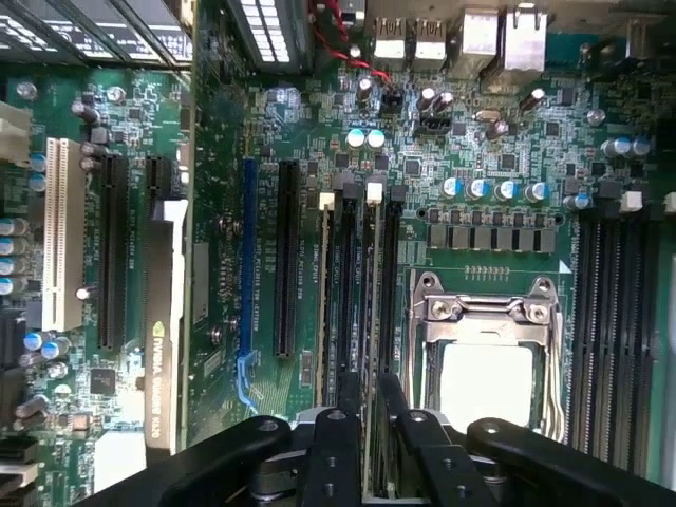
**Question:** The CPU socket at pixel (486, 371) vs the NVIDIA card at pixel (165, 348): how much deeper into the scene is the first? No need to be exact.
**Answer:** 65 mm more distance.

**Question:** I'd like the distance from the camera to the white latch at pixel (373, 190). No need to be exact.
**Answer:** 179 mm from the camera.

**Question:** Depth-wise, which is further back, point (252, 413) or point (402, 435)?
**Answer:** Point (252, 413) is the more distant one.

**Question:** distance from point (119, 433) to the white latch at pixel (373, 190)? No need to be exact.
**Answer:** It's about 165 mm.

